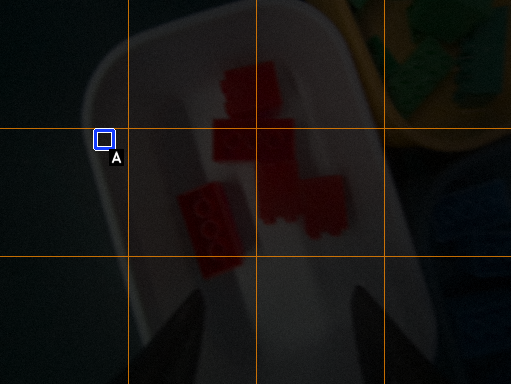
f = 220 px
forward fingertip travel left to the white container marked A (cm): 5.8
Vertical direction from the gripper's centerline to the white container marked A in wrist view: up
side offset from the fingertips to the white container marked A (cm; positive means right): -9.5
